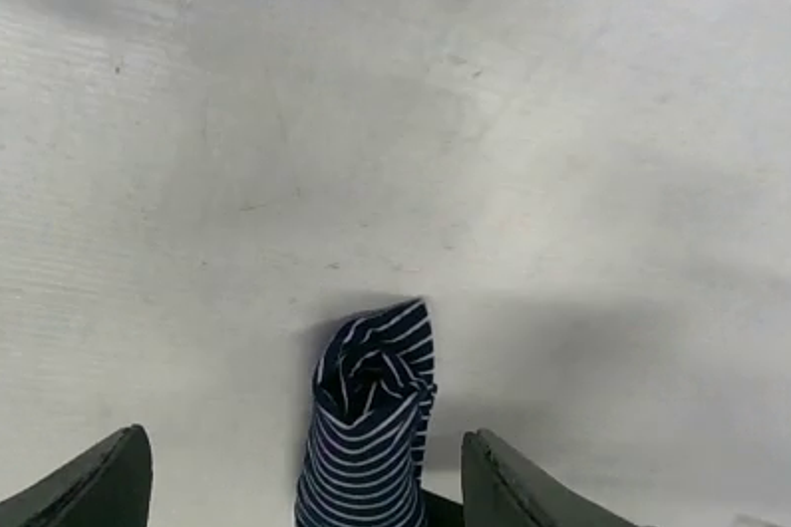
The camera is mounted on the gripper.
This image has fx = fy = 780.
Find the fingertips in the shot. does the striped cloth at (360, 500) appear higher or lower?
lower
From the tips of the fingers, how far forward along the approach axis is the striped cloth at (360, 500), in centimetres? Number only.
6.5
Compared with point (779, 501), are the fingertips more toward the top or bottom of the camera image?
top
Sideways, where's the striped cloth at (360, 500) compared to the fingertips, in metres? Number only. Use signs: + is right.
+0.014
